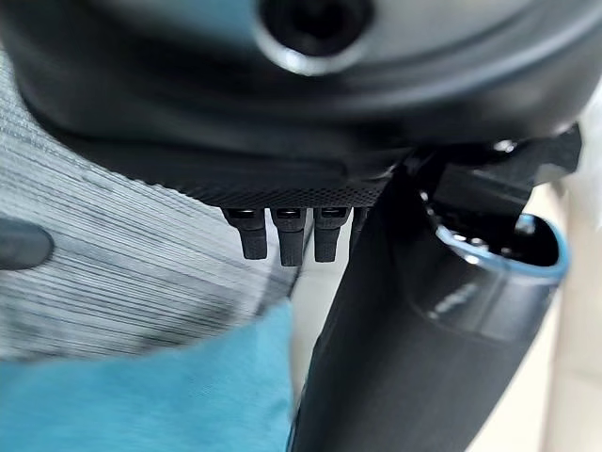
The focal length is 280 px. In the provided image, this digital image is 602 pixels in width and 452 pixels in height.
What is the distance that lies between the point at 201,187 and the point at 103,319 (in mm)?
553

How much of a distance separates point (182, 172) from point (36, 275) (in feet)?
1.785

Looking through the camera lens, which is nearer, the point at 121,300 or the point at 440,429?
the point at 440,429

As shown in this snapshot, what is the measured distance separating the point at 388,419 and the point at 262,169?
70 mm

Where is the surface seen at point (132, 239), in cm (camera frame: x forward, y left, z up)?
(50.2, 32.1, -0.5)

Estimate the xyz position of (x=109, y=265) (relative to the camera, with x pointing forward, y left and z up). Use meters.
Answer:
(0.487, 0.350, -0.048)

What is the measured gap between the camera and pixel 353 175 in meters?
0.073

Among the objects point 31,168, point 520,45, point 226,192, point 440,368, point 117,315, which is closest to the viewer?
point 520,45

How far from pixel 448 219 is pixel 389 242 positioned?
0.043ft

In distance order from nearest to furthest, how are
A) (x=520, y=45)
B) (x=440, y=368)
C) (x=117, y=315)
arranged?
(x=520, y=45)
(x=440, y=368)
(x=117, y=315)

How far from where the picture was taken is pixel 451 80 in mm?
44

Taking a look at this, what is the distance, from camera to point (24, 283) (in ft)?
1.399

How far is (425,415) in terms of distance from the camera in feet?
0.228

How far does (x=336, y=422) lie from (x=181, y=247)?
53.5 centimetres

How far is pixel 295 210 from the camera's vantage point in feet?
0.381

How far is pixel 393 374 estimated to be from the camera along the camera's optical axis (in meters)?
0.069

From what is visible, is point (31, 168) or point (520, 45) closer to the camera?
point (520, 45)

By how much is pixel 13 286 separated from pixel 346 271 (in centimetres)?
57.0

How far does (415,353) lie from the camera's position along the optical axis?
0.064 meters

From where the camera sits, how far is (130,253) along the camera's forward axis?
0.502 metres

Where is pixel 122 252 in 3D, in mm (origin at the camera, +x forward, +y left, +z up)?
(496, 333, -27)

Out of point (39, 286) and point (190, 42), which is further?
point (39, 286)

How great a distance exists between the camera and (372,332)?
0.070 meters
